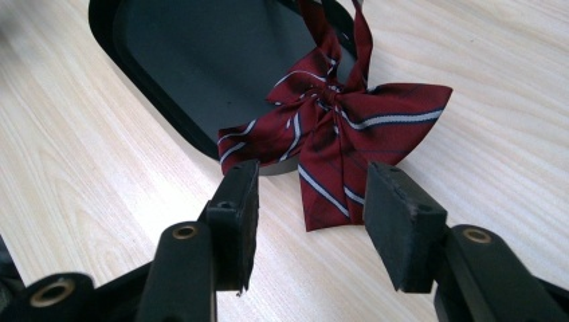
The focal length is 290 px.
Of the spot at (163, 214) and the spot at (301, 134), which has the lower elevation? The spot at (163, 214).
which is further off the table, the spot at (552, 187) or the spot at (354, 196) The spot at (354, 196).
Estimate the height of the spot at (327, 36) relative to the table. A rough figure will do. Around 4 cm.
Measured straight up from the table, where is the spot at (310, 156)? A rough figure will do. Around 3 cm.
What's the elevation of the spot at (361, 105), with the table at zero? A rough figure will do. Around 5 cm.
